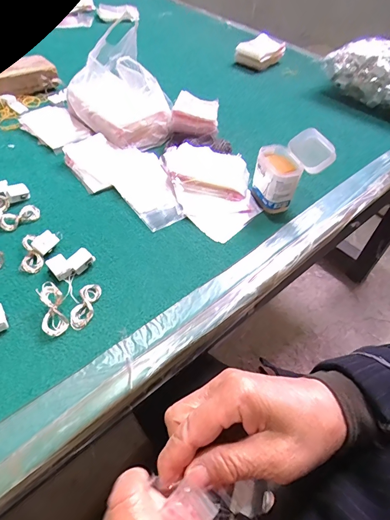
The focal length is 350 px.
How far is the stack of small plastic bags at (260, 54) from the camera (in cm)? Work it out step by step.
Edges: (234, 52), (285, 52)
Physical size: about 12.1 cm
Size in the image = 285 - 234 = 51 px
Distance = focal length * physical size / size in the image = 350 * 12.1 / 51 = 83.0 cm
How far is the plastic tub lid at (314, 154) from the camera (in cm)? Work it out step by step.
Edges: (298, 133), (327, 167)
Physical size: about 6.0 cm
Size in the image = sqrt((327 - 298)^2 + (167 - 133)^2) = 45 px
Distance = focal length * physical size / size in the image = 350 * 6.0 / 45 = 46.7 cm
